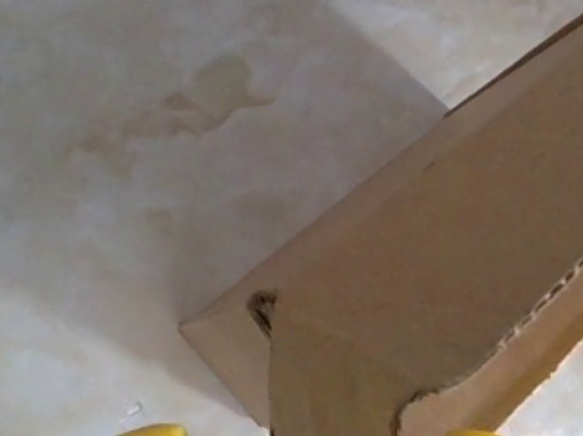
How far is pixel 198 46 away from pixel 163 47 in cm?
1.4

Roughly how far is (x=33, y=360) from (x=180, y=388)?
0.054 m

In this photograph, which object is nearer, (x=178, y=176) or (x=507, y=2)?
(x=178, y=176)

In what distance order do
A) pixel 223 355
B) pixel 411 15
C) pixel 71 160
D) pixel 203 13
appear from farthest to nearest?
1. pixel 411 15
2. pixel 203 13
3. pixel 71 160
4. pixel 223 355

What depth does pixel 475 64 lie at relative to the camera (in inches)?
12.90

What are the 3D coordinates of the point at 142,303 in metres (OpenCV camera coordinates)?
(-0.057, 0.032, 0.275)

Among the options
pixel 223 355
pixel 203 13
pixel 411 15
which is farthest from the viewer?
pixel 411 15

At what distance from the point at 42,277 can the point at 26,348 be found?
2.6cm

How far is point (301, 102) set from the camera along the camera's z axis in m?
0.303

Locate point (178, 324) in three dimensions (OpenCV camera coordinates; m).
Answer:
(-0.043, 0.041, 0.277)

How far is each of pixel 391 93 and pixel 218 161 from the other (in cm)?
8.5

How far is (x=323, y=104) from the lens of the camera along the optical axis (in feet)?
1.003

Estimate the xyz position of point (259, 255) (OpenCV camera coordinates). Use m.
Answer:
(-0.013, 0.015, 0.289)

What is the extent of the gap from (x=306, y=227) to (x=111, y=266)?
0.079m

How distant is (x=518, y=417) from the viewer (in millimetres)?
307

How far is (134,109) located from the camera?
285mm

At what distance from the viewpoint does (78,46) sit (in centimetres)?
28.3

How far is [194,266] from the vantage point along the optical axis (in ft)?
0.924

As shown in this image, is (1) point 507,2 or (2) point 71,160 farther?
(1) point 507,2

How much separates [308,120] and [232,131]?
0.109 ft

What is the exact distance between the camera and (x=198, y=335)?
0.264m

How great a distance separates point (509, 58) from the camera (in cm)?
33.3

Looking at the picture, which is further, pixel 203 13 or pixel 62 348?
pixel 203 13
